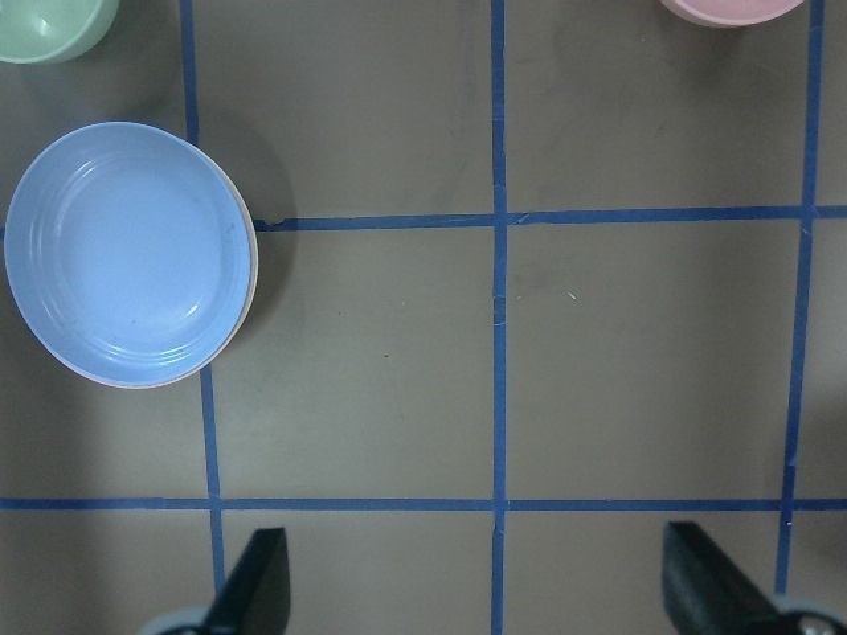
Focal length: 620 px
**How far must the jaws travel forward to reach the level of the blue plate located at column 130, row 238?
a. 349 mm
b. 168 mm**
a

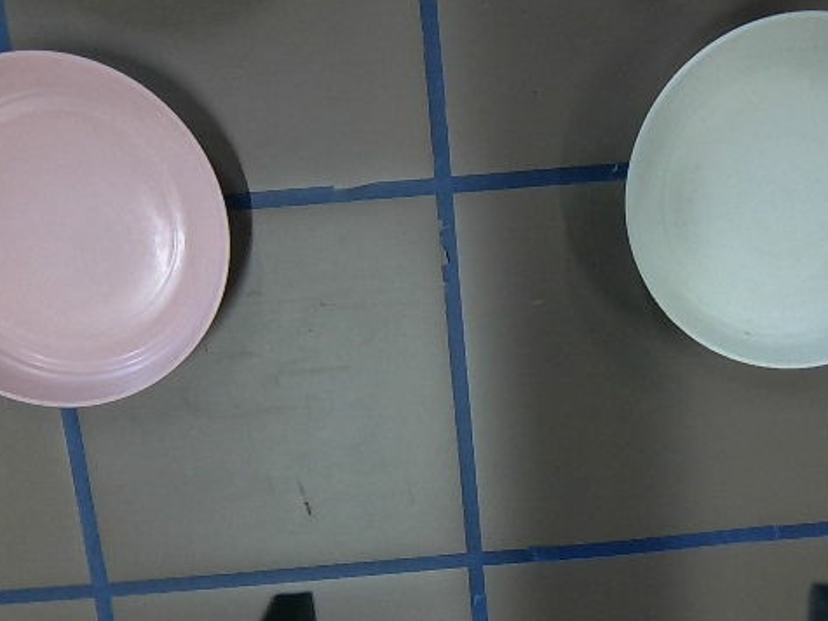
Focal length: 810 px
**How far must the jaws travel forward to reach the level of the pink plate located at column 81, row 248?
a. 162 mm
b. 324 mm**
b

